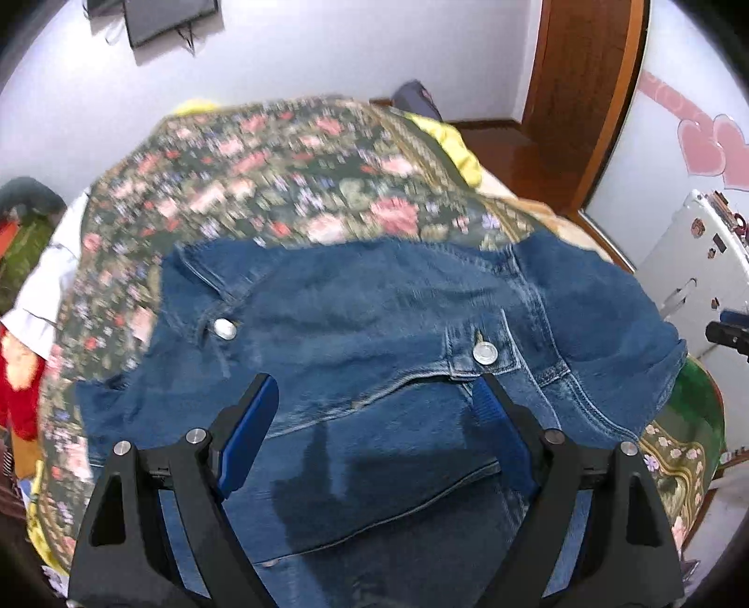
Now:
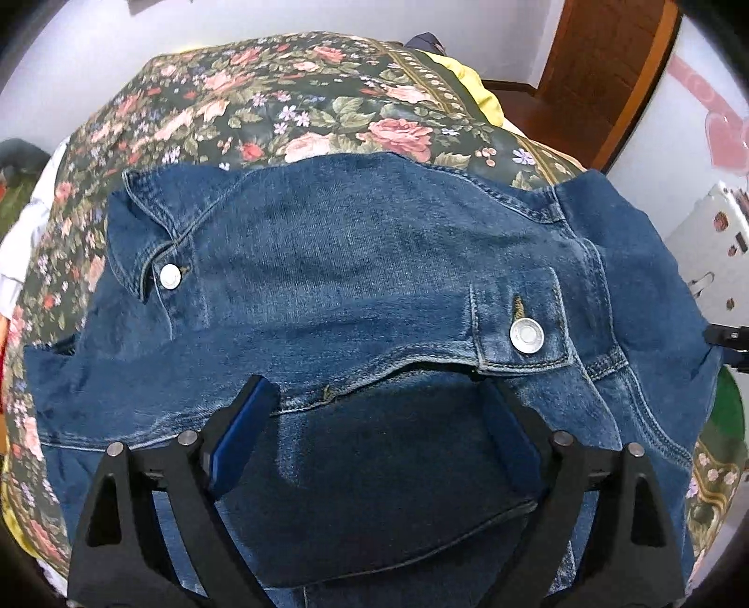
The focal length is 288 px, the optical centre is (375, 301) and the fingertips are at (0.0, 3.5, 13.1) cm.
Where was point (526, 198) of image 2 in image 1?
[491, 257]
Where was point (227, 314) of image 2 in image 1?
[276, 356]
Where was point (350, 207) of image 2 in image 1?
[363, 278]
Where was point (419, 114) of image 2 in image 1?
[408, 192]
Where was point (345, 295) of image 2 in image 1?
[364, 339]
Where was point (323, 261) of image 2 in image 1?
[346, 317]
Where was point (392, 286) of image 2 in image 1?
[395, 331]
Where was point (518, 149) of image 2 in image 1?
[486, 215]
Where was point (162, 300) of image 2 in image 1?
[218, 346]
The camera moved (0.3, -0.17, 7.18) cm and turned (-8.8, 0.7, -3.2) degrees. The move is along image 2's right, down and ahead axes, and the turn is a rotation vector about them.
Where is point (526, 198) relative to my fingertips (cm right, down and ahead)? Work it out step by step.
Same point in image 1: (491, 257)
Lens distortion: too large to triangulate
Estimated depth ≈ 16.4 cm
Right of the camera ≈ 10.1 cm
Down from the camera ≈ -6.9 cm
From the fingertips = (right, down, depth) − fingertips = (10.1, -6.9, 16.4) − (0.0, 3.5, 13.1) = (10.1, -10.4, 3.3) cm
Between the fingers? no
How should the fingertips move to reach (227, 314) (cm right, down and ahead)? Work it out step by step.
Same point in image 1: (276, 356)
Lens distortion: too large to triangulate
Estimated depth ≈ 15.4 cm
Right of the camera ≈ -8.8 cm
Down from the camera ≈ 0.8 cm
From the fingertips = (right, down, depth) − fingertips = (-8.8, 0.8, 15.4) − (0.0, 3.5, 13.1) = (-8.8, -2.7, 2.3) cm
Between the fingers? no
